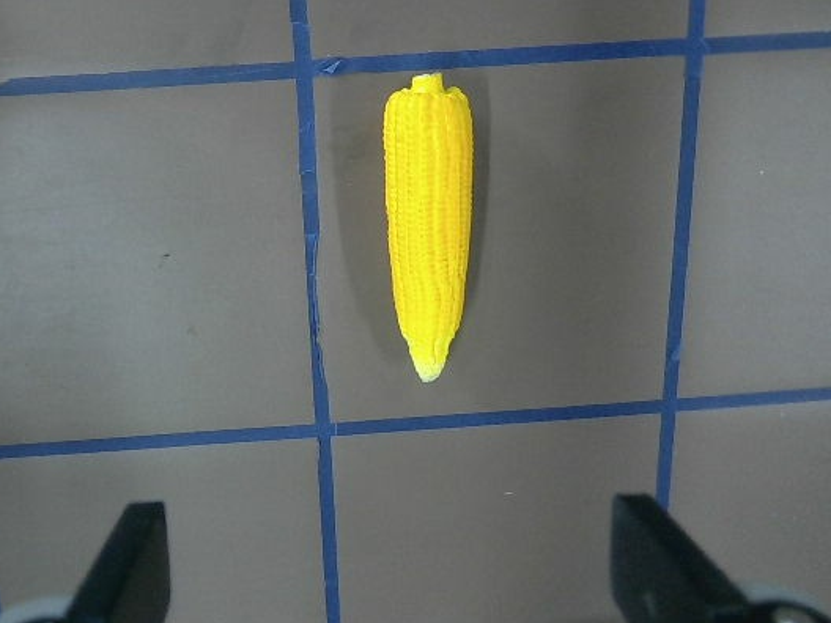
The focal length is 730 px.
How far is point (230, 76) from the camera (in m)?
0.432
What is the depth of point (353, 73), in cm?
43.4
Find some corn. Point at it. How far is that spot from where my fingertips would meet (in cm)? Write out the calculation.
Where the fingertips would meet: pixel (384, 515), depth ≈ 16.0 cm
Corn: pixel (427, 117), depth ≈ 39.9 cm
Ahead = object depth − fingertip depth = 39.9 − 16.0 = 23.9 cm
Right of the fingertips ≈ 4.1 cm
Down from the fingertips ≈ -13.2 cm
Total distance = √(ahead² + right² + down²) = √(23.9² + 4.1² + (-13.2)²) = 27.6 cm
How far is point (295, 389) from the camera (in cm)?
48.4
